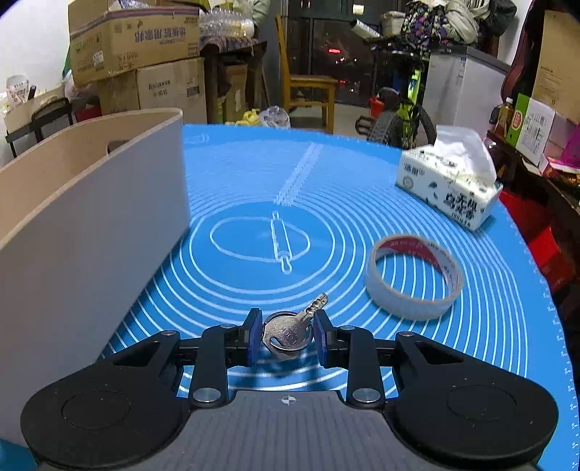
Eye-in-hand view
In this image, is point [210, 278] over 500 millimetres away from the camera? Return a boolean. false
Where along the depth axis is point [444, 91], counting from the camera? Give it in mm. 1112 millimetres
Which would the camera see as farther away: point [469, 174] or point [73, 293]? point [469, 174]
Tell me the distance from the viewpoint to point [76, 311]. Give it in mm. 121 millimetres
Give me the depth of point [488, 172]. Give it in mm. 266 millimetres
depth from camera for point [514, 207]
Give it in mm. 711 millimetres
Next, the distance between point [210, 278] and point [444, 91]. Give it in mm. 1582 millimetres
